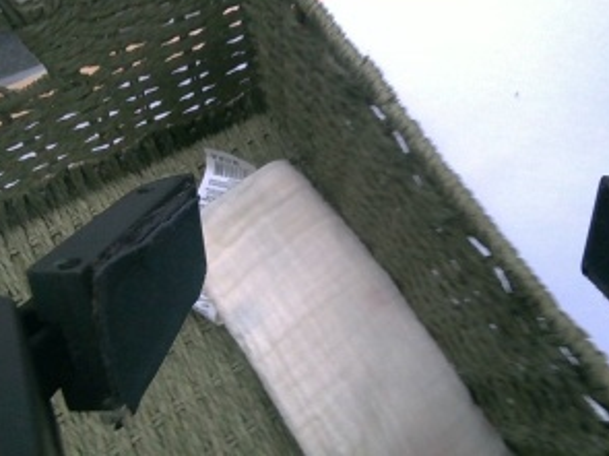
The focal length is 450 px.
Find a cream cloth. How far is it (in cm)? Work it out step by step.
Pixel: (364, 386)
Opposite edges: (267, 390), (402, 298)
Size in pixels = √((402 - 267)² + (390 - 298)²) = 163 px
Real size ≈ 7.0 cm
Distance from the camera = focal length · real size / size in pixels = 450 · 7.0 / 163 = 19.3 cm
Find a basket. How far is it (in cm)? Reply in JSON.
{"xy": [197, 54], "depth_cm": 21.9}
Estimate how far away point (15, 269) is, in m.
0.216
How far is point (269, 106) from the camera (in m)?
0.255
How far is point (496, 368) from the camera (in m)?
0.157
